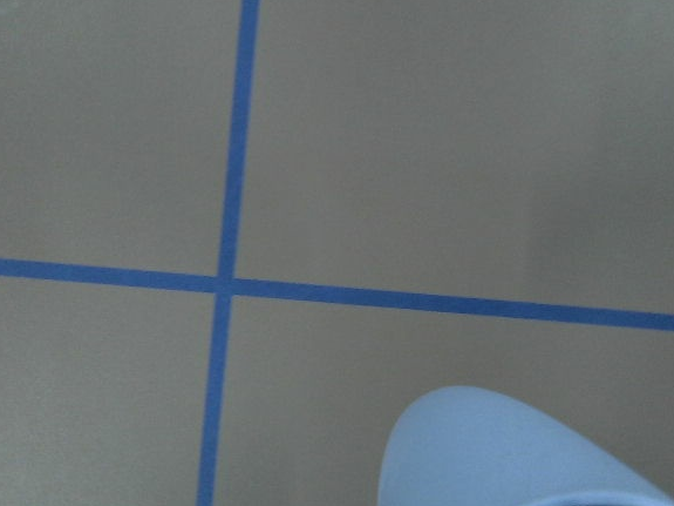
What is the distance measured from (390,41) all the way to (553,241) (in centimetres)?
14.9

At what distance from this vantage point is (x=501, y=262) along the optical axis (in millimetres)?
321

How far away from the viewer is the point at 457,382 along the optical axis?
0.33 m

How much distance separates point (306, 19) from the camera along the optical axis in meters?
0.31

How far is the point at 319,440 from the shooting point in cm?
33.0

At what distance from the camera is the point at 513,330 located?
32.5 centimetres

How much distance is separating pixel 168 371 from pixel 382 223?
15.5 centimetres

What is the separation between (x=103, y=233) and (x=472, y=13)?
246 mm

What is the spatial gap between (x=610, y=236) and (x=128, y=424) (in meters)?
0.31

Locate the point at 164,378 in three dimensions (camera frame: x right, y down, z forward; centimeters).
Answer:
(-10.3, 7.5, 32.6)

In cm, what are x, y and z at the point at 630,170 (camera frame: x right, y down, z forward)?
(17.2, -4.8, 31.7)

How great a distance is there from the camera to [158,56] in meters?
0.31

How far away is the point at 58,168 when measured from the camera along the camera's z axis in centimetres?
31.5

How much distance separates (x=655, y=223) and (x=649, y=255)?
0.75 inches

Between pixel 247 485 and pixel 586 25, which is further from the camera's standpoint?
pixel 247 485

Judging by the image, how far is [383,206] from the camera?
1.044ft

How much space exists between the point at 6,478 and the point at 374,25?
0.35 meters

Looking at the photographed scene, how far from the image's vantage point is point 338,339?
0.33 meters

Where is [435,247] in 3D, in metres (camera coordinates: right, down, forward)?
(0.058, -0.003, 0.320)
